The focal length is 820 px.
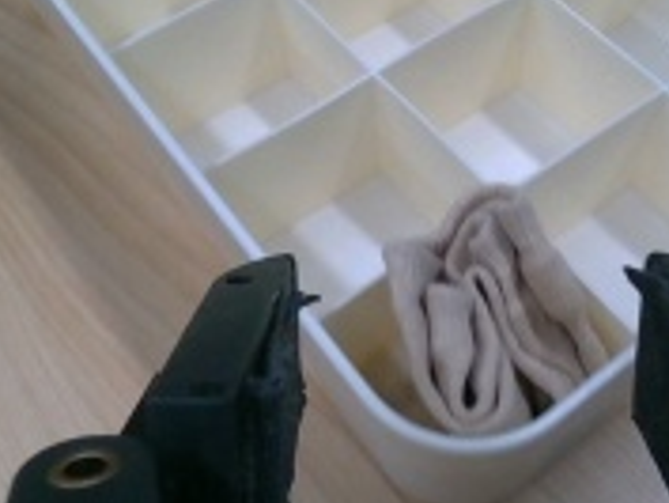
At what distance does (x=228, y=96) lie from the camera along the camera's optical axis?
29.9 cm

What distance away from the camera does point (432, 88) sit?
0.268m

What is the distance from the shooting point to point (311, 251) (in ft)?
0.884

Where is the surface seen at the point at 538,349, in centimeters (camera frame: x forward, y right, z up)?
(19.9, 5.0, -2.4)

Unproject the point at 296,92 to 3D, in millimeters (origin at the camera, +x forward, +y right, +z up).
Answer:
(305, -13, 58)

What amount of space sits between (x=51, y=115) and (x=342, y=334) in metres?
0.162

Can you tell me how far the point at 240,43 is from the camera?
28.4cm

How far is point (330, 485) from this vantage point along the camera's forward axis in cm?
23.2

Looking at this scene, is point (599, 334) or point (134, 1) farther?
point (134, 1)

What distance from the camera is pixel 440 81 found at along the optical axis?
268 millimetres

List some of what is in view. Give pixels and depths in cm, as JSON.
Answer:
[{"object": "rolled beige cloth", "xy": [489, 308], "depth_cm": 20.0}]

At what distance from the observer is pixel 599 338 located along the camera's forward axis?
0.203 m

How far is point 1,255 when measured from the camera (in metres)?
0.283

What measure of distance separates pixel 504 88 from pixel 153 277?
139 mm

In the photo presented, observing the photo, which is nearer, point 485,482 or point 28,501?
point 28,501

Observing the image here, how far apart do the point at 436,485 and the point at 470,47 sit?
0.142m

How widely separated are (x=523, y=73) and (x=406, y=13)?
57 millimetres

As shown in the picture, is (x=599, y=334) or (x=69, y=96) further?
(x=69, y=96)
